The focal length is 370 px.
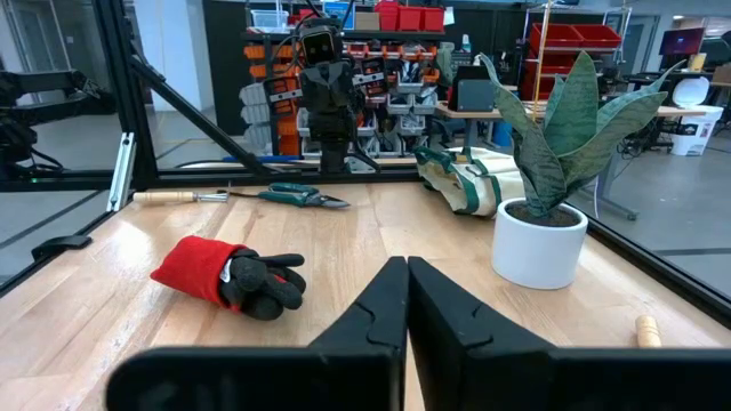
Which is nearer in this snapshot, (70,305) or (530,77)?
(70,305)

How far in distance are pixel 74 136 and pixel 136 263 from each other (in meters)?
4.236

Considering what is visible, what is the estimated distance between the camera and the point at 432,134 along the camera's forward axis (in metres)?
2.604

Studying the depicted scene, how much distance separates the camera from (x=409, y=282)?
0.286 ft

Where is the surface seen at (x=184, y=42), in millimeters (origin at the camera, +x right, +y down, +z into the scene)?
(-2202, -2003, 4463)

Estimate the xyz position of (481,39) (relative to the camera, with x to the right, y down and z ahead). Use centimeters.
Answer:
(145.3, -211.9, 463.8)

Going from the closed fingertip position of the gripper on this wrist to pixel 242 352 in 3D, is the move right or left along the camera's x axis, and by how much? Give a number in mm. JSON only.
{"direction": "left", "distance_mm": 22}

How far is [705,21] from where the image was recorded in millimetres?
4466

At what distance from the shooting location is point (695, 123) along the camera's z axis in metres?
3.925

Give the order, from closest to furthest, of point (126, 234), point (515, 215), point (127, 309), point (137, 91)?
1. point (127, 309)
2. point (515, 215)
3. point (126, 234)
4. point (137, 91)

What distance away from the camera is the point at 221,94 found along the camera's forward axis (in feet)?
13.025

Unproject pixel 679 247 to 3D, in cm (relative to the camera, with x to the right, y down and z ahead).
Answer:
(192.2, 24.2, 225.2)

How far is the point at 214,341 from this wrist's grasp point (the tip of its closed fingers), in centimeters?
28.7

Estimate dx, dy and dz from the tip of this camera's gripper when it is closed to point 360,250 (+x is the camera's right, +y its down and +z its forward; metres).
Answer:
(-0.018, 0.039, 0.386)

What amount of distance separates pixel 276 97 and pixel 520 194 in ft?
1.317

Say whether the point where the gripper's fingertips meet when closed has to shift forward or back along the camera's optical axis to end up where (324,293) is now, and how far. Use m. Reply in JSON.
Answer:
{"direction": "forward", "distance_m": 0.294}

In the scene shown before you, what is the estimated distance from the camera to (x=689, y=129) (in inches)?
156.12

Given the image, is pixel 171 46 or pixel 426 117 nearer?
pixel 426 117

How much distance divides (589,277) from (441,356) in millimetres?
447

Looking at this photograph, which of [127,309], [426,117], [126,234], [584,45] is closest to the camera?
[127,309]

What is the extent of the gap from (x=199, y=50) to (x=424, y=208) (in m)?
4.799

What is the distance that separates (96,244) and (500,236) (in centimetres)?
52.8

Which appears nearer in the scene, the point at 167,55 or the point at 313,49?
the point at 313,49

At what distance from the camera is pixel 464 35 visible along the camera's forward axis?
462.6cm

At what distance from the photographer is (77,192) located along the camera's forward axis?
2.365 ft

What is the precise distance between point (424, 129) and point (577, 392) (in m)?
2.431

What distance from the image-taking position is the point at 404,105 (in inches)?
90.48
